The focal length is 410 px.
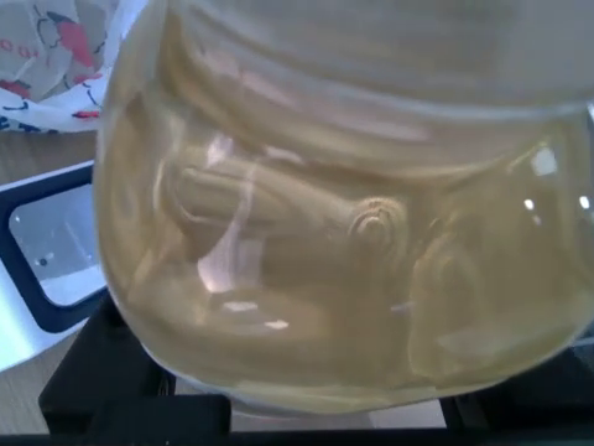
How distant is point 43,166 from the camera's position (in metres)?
0.279

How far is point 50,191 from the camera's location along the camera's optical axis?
0.223 m

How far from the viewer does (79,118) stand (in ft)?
0.921

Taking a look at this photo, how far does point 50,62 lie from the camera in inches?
11.65

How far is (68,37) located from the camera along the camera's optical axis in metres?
0.314

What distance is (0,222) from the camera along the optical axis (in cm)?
19.3

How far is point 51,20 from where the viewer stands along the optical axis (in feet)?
1.014

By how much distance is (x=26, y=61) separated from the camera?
0.281 metres

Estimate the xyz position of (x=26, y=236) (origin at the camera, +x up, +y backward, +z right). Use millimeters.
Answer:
(-7, -202, -145)

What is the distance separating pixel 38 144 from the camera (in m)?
0.280

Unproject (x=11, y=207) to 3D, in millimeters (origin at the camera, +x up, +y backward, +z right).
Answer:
(8, -200, -153)
